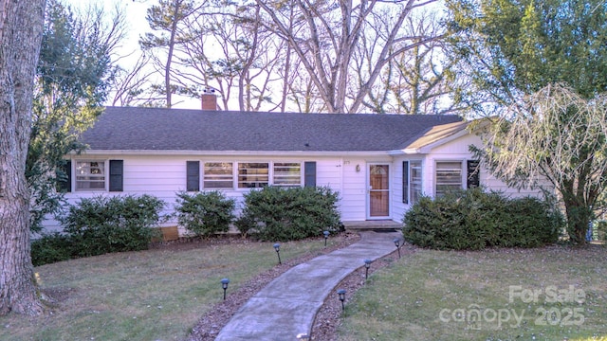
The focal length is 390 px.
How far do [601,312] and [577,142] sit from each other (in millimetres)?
3090

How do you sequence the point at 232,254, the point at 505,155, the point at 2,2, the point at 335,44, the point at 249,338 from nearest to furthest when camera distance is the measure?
1. the point at 249,338
2. the point at 2,2
3. the point at 505,155
4. the point at 232,254
5. the point at 335,44

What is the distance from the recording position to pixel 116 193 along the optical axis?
10250 mm

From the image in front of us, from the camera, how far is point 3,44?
4.96m

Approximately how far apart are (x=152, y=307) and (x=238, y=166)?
620 cm

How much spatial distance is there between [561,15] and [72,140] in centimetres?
1051

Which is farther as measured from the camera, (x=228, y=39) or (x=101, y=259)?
(x=228, y=39)

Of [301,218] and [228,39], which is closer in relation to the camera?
[301,218]

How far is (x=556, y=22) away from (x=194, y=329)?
893cm

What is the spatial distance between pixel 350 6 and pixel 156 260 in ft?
48.1

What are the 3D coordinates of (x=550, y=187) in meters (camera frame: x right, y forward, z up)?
(6.03, 9.63, -0.41)

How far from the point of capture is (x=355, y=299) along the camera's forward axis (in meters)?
5.34

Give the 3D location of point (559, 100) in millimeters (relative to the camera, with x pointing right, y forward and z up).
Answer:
(4418, 6820, 1205)

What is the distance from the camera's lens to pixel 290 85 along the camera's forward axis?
25.0 metres

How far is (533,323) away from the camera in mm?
4578

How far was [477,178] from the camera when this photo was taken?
34.1ft

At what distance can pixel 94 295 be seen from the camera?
5785mm

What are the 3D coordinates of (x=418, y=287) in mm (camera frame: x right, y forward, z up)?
(1709, 5852, -1737)

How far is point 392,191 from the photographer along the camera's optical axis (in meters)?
12.0

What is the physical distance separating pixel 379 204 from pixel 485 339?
7903mm

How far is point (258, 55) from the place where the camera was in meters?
22.8

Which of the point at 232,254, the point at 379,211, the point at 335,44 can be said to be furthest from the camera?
the point at 335,44
